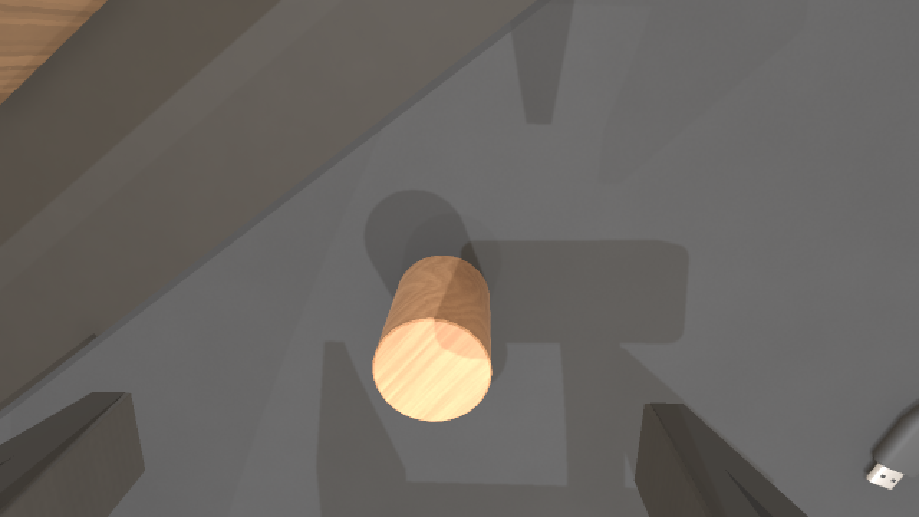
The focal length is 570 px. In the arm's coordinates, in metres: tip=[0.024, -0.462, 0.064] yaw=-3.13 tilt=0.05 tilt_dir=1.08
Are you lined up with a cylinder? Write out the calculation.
Cylinder: at (435, 341)
Where the gripper would land: (434, 246)
Error right in the image ≈ 0.004 m
Error up in the image ≈ -0.007 m
Image right, in the arm's axes = (cos(yaw), sin(yaw)) = (cos(-3.13), sin(-3.13)) = (-1.000, -0.012)
Image up, in the arm's axes = (-sin(yaw), cos(yaw)) = (0.012, -1.000)
Move = error right * image right + error up * image up = 0.004 * (-1.000, -0.012) + (-0.007) * (0.012, -1.000) = (-0.004, 0.007) m
Goal = tip + move = (0.024, -0.462) + (-0.004, 0.007) = (0.020, -0.455) m
Length of the move = sqrt((-0.004)^2 + 0.007^2) = 0.008 m
Lined up (within 0.02 m)? 0.008 < 0.02, so yes
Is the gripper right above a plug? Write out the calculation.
Plug: at (898, 453)
Where the gripper would land: (434, 246)
Error right in the image ≈ 0.135 m
Error up in the image ≈ -0.059 m
Image right, in the arm's axes = (cos(yaw), sin(yaw)) = (cos(-3.13), sin(-3.13)) = (-1.000, -0.012)
Image up, in the arm's axes = (-sin(yaw), cos(yaw)) = (0.012, -1.000)
Move = error right * image right + error up * image up = 0.135 * (-1.000, -0.012) + (-0.059) * (0.012, -1.000) = (-0.136, 0.057) m
Goal = tip + move = (0.024, -0.462) + (-0.136, 0.057) = (-0.112, -0.405) m
Length of the move = sqrt((-0.136)^2 + 0.057^2) = 0.147 m
Lined up (within 0.02 m)? 0.147 >= 0.02, so no
